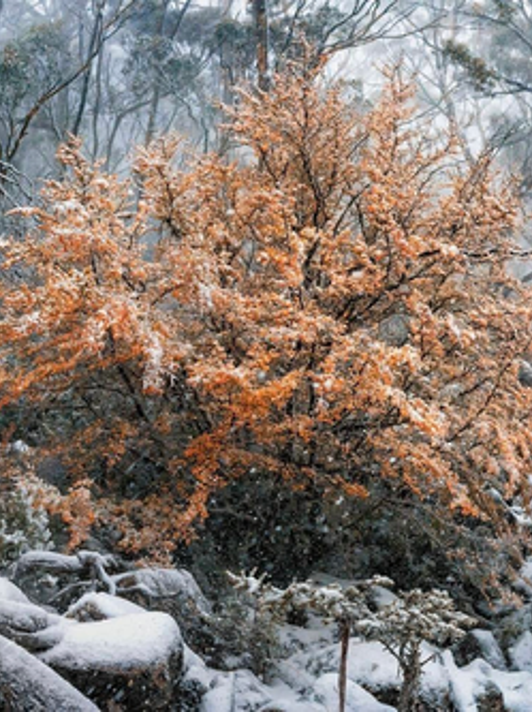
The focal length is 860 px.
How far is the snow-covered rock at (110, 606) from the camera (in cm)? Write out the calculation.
Endpoints: (63, 614), (147, 610)
Actual size ≈ 39.5 cm
Size in the image = √((147 - 63)² + (614 - 610)²) = 84 px
Distance from the camera = focal length × actual size / size in the image = 860 × 39.5 / 84 = 404.4 cm
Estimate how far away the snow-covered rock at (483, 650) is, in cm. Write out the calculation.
Endpoints: (451, 649), (507, 657)
Actual size ≈ 36.7 cm
Size in the image = √((507 - 451)² + (657 - 649)²) = 57 px
Distance from the camera = focal length × actual size / size in the image = 860 × 36.7 / 57 = 553.7 cm
